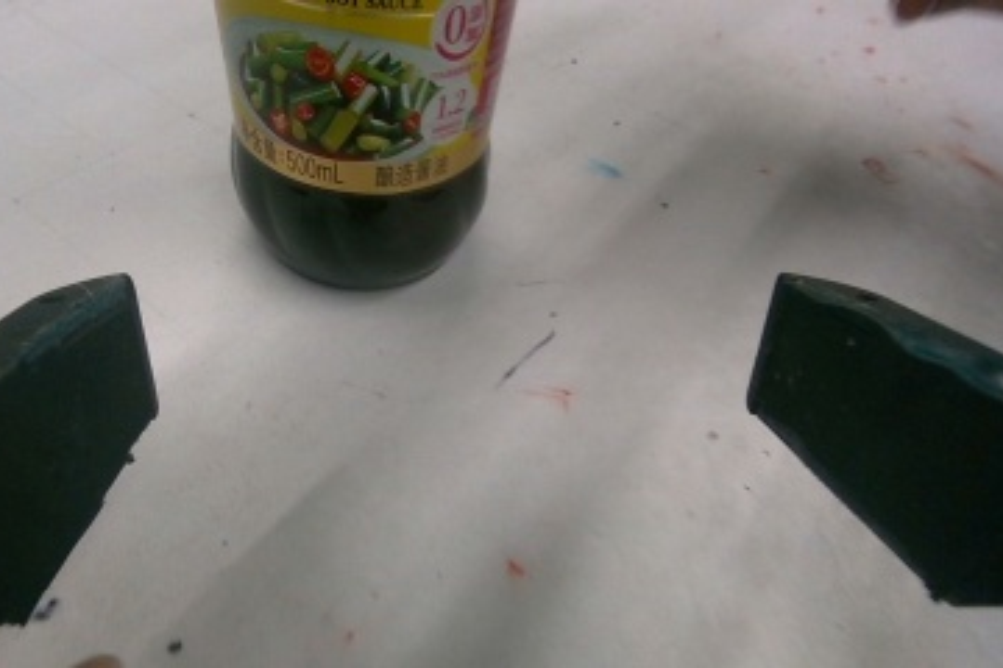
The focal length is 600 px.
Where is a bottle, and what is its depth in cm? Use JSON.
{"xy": [360, 76], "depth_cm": 10.8}
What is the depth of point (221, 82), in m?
0.213
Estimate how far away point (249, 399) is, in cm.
13.6
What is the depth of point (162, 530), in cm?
11.6
